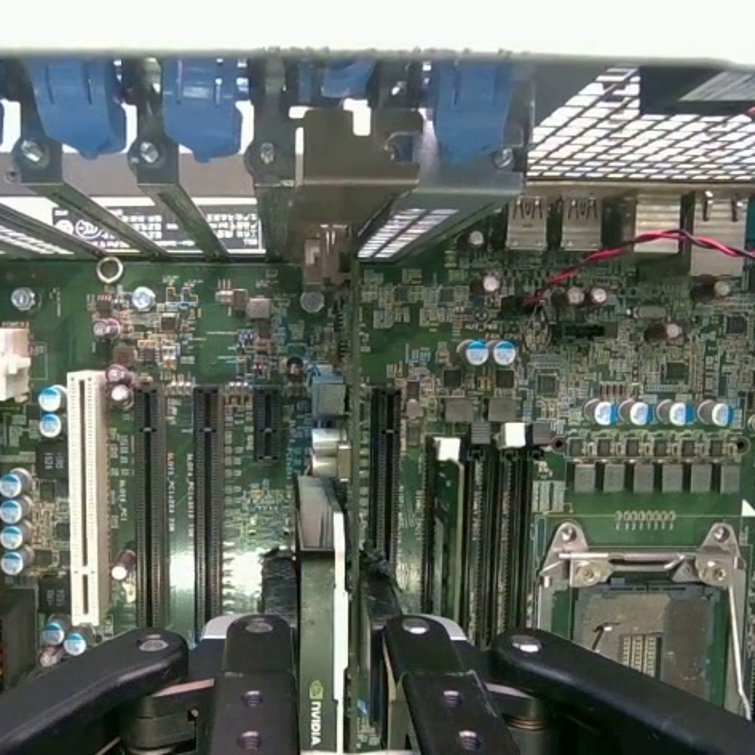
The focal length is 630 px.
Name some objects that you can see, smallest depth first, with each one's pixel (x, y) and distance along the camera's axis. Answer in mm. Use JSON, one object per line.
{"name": "blue plastic clip", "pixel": [79, 101], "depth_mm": 93}
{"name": "blue plastic clip", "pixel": [470, 104], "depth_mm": 95}
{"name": "blue plastic clip", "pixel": [200, 112], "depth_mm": 97}
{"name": "blue plastic clip", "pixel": [342, 79], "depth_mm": 99}
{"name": "white expansion slot", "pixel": [86, 433], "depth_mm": 211}
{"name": "silver blue capacitor", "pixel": [53, 399], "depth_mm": 213}
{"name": "silver blue capacitor", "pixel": [51, 425], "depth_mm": 213}
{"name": "silver blue capacitor", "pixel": [503, 353], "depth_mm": 217}
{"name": "silver blue capacitor", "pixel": [474, 353], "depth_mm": 217}
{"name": "silver blue capacitor", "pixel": [596, 411], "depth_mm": 218}
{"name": "black expansion slot", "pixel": [385, 403], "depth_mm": 219}
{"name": "black expansion slot", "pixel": [267, 414], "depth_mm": 219}
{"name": "black expansion slot", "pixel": [208, 404], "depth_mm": 220}
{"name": "black expansion slot", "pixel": [152, 527], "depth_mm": 222}

